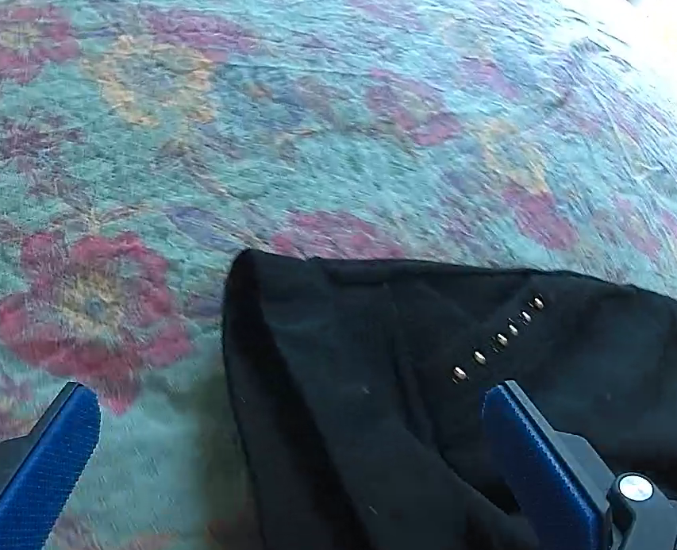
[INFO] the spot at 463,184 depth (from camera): 29.4cm
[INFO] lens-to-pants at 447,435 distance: 18.3cm
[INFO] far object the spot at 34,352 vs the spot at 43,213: the spot at 43,213
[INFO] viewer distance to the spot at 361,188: 25.3cm
